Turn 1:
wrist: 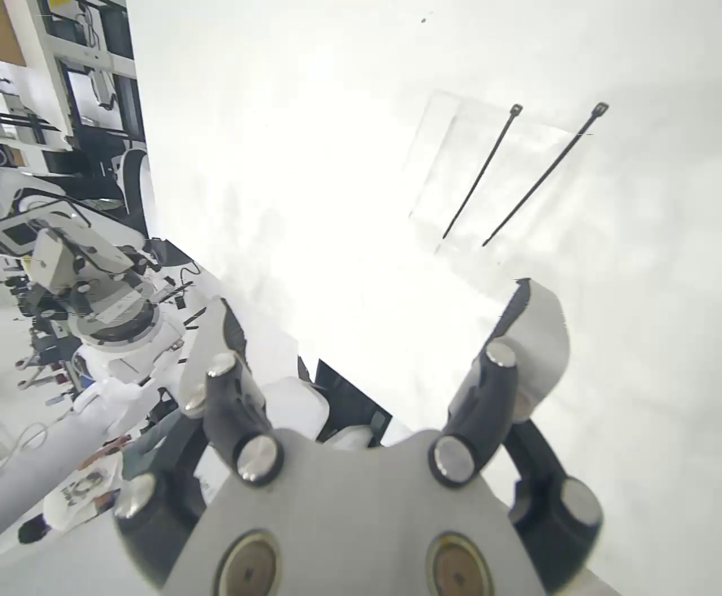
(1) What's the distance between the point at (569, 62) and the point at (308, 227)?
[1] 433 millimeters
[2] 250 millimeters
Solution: 2
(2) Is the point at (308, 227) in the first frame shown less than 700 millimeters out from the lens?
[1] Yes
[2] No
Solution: 1
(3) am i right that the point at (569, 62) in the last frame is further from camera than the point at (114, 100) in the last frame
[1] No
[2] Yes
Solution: 1
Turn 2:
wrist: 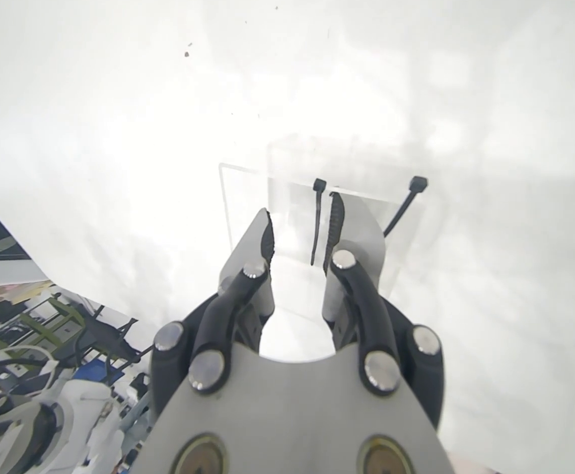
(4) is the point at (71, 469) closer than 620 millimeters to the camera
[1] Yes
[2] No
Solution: 1
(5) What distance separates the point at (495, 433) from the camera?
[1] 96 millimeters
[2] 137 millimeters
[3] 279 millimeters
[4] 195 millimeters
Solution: 4
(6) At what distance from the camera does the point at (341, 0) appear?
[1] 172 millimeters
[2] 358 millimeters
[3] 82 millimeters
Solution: 3
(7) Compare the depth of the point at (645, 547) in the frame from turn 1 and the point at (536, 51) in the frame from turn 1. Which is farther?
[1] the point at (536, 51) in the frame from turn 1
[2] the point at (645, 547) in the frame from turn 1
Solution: 2
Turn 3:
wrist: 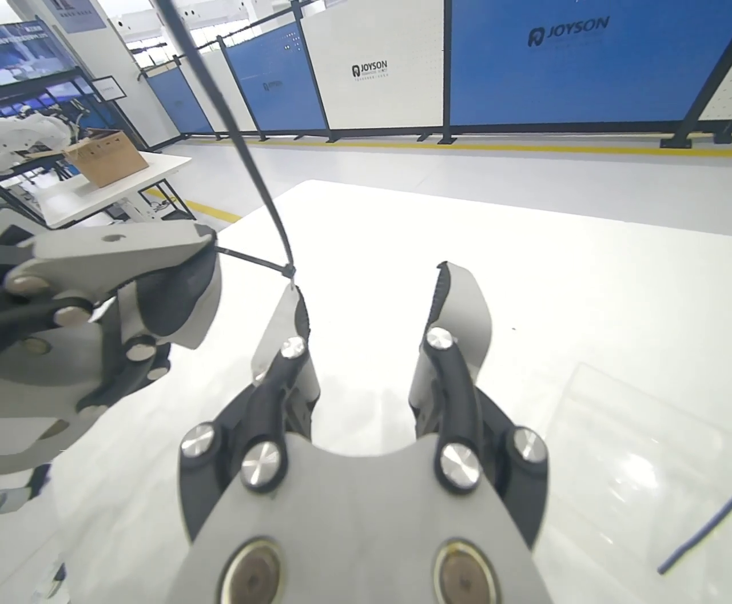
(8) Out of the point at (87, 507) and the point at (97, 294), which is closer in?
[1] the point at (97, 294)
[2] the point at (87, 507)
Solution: 1
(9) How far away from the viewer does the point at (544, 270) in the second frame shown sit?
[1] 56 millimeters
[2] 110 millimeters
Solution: 2
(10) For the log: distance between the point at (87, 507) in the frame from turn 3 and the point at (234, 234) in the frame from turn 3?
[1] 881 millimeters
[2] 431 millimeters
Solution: 2
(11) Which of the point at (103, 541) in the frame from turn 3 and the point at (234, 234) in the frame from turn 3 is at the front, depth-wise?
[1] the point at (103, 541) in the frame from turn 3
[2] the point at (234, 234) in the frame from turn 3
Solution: 1
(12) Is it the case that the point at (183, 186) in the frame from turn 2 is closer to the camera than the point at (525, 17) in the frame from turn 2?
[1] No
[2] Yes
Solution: 1
